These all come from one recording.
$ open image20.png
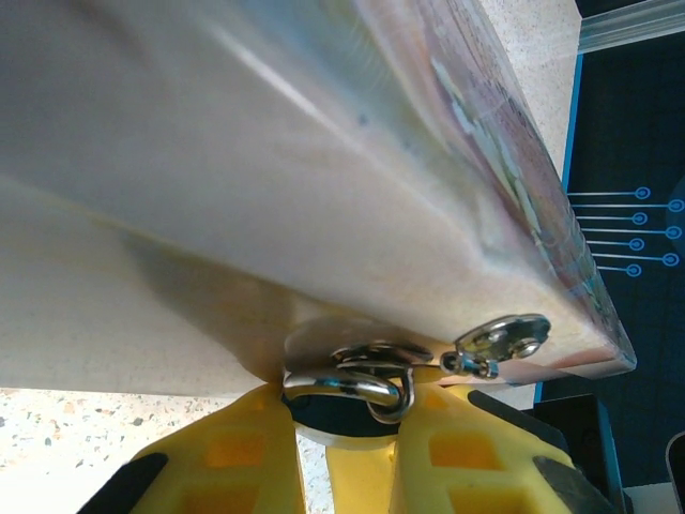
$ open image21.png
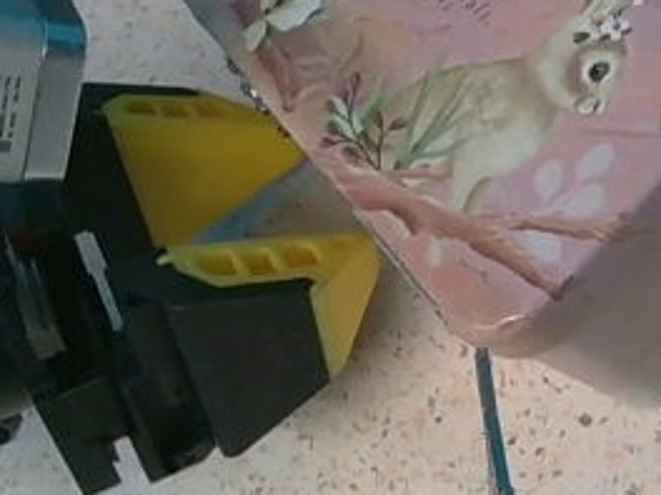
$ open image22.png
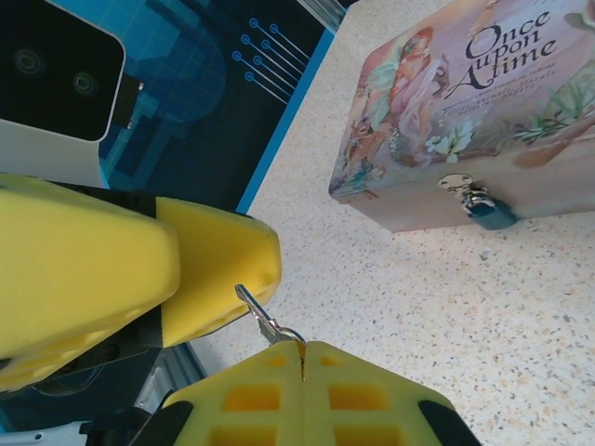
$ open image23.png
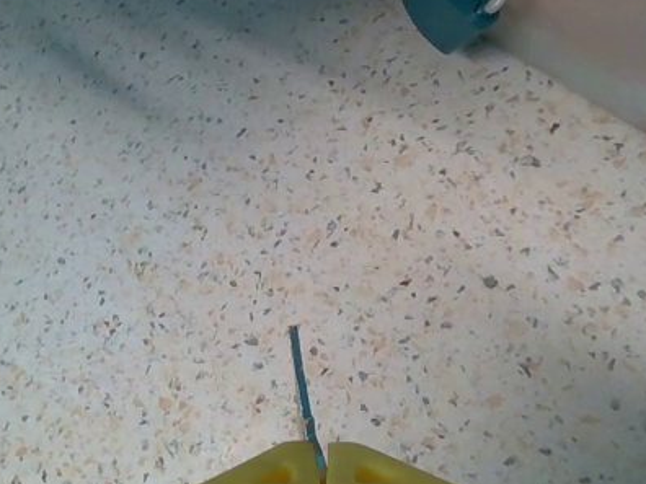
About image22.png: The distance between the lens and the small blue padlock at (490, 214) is 26cm.
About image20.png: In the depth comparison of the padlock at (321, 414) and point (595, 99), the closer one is the padlock at (321, 414).
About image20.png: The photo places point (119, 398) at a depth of 16cm.
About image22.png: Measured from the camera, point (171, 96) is 66cm away.
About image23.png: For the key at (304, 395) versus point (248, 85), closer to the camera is the key at (304, 395).
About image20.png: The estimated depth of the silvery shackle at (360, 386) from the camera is 8cm.
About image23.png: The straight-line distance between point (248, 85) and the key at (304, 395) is 12cm.
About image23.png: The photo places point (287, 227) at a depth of 20cm.
